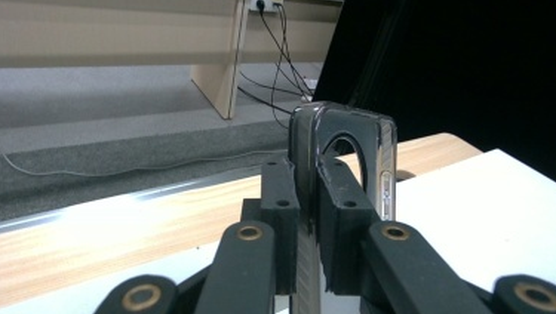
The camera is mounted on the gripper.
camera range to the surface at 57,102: 1.6 m
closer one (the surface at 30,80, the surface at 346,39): the surface at 346,39
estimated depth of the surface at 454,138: 0.7 m
